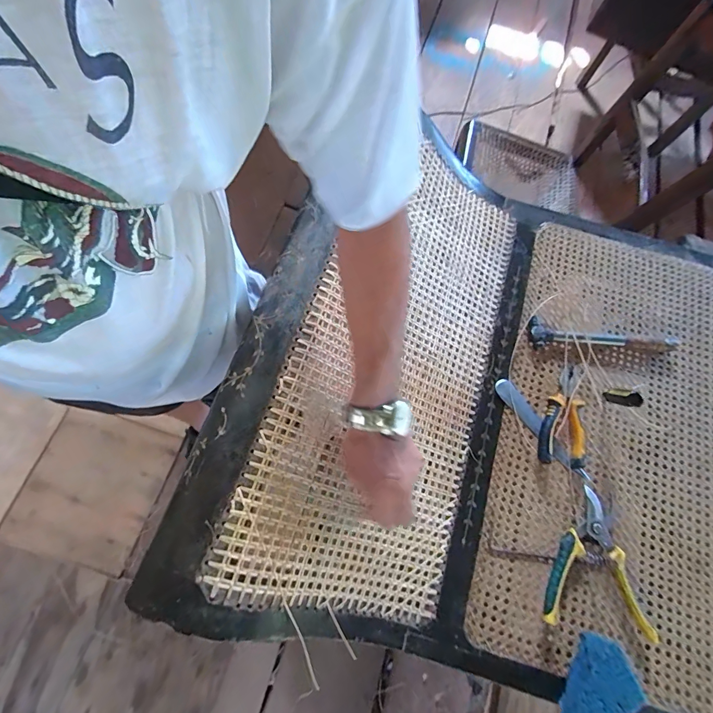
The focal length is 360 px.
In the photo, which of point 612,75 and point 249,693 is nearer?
point 249,693

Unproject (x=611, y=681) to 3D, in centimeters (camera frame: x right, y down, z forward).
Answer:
(29.1, 37.1, 41.2)

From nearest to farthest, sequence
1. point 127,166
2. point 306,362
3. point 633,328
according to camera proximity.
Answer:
point 127,166, point 306,362, point 633,328

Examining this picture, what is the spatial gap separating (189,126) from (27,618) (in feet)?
4.592

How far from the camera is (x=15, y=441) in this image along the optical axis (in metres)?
1.112

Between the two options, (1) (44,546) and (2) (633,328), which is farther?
(1) (44,546)

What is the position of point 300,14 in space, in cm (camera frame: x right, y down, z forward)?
(-2.6, -16.3, 17.1)

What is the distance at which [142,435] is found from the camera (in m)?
1.152

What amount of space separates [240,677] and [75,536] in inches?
25.27

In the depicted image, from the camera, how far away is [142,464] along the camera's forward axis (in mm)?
1135

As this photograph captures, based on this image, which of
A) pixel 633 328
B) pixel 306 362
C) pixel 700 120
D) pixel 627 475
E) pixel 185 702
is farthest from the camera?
pixel 700 120

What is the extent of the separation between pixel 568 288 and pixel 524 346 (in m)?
0.146

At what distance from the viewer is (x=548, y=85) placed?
206.9cm

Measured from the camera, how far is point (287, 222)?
4.837 feet

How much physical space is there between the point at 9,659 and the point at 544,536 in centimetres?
137.5

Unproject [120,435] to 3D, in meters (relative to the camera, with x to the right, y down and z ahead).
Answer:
(-0.750, 0.253, 1.146)

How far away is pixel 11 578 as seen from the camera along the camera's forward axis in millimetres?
988

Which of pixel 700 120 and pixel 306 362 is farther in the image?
pixel 700 120

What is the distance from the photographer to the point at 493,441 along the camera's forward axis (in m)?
0.542

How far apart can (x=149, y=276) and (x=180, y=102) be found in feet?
0.536

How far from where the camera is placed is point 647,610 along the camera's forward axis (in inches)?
18.78

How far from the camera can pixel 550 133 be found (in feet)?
6.245

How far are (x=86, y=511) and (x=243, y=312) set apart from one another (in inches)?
40.88
